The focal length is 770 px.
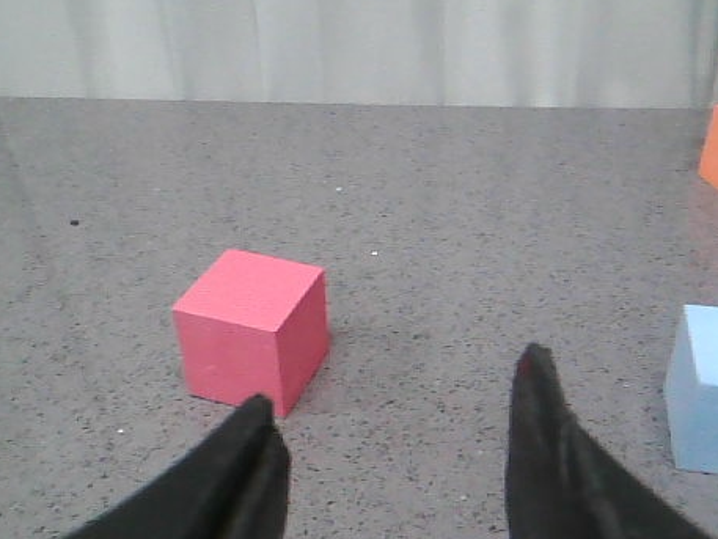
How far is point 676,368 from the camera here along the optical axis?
388mm

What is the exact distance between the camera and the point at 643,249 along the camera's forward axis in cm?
54.0

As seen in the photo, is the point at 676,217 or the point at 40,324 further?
the point at 676,217

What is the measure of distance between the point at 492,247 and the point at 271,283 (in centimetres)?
19.7

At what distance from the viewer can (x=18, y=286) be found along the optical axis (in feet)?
1.781

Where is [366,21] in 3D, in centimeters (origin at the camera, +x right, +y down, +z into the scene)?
(0.8, -23.6, 73.8)

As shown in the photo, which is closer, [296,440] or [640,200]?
[296,440]

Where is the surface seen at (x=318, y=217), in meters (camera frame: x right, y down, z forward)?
(-0.031, -0.040, 0.600)

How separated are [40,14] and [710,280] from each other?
66.8cm

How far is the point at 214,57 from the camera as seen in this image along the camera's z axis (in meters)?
0.782

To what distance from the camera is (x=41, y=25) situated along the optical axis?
79.5 cm

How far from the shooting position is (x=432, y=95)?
77.1 cm

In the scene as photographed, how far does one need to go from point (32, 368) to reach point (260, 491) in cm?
41.1

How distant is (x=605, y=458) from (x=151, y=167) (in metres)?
0.636

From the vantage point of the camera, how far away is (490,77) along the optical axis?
75.2cm

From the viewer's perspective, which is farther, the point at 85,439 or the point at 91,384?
the point at 91,384

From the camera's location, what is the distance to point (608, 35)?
71.3cm

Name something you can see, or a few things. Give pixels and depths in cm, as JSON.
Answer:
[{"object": "small red cube", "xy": [252, 329], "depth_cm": 39.1}]
